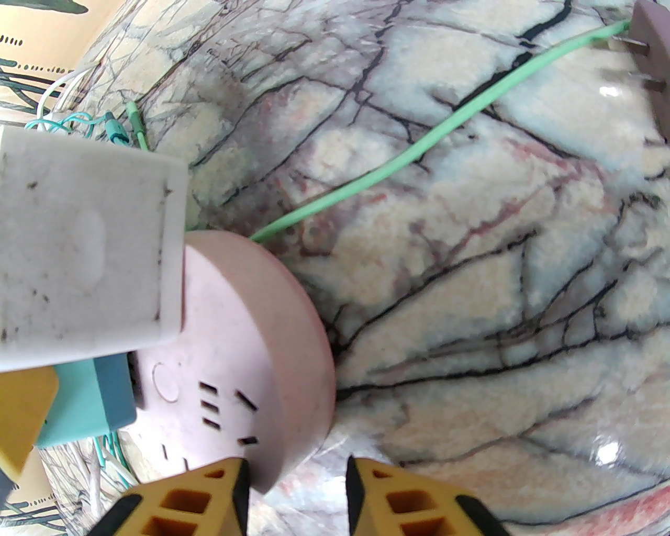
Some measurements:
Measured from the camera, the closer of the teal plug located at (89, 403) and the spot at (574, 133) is the spot at (574, 133).
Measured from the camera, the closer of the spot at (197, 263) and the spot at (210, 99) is the spot at (197, 263).
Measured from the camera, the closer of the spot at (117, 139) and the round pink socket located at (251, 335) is the round pink socket located at (251, 335).
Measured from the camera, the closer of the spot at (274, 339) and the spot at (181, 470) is the spot at (274, 339).
